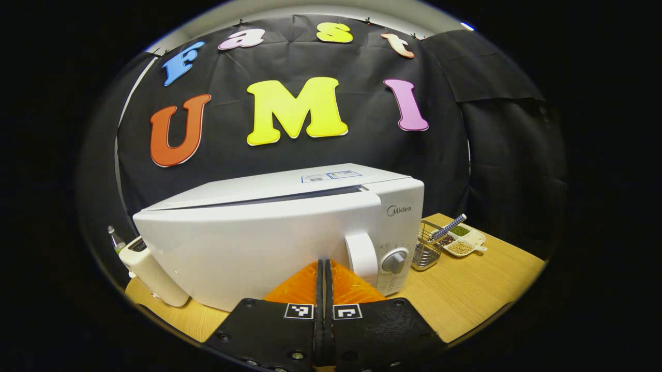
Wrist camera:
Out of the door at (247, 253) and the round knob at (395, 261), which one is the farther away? The more distant is the round knob.
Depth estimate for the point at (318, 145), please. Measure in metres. 0.521 m, roughly.
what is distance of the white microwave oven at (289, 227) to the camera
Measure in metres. Its depth is about 0.128 m.
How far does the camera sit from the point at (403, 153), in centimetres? 58.0 cm from the camera.
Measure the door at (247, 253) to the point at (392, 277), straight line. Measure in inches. Around 7.5 in.
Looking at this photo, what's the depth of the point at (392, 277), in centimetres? Looks like 18.9 cm.
